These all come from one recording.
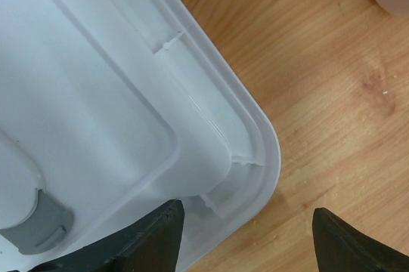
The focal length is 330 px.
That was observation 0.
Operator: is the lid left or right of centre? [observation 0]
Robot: Left.
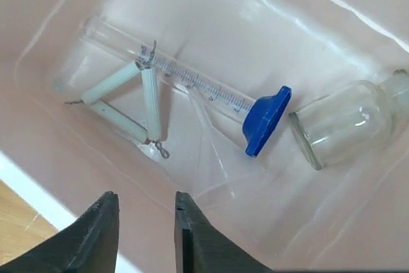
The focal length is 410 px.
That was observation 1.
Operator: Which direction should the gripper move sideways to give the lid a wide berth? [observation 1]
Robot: Left.
